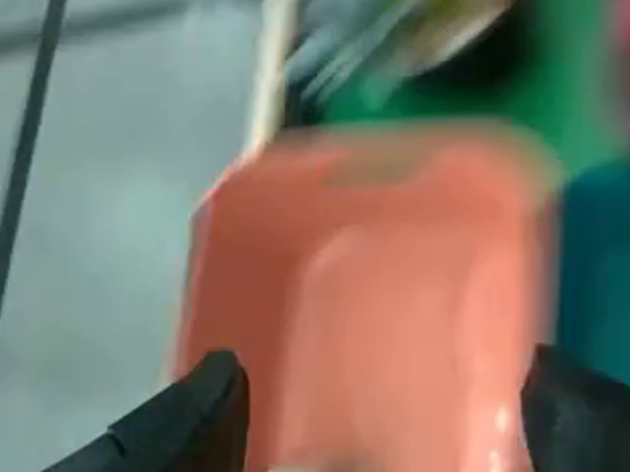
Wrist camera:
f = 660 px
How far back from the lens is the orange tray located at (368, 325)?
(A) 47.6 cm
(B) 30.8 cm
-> (B)
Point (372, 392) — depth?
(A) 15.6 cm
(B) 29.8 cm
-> (B)
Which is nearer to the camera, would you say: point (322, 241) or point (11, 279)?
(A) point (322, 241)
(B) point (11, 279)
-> (A)
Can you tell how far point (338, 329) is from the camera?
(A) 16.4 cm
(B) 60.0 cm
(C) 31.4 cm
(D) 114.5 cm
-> (C)
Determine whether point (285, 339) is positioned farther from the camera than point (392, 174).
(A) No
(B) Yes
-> (B)
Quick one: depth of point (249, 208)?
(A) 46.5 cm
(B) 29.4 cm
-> (B)
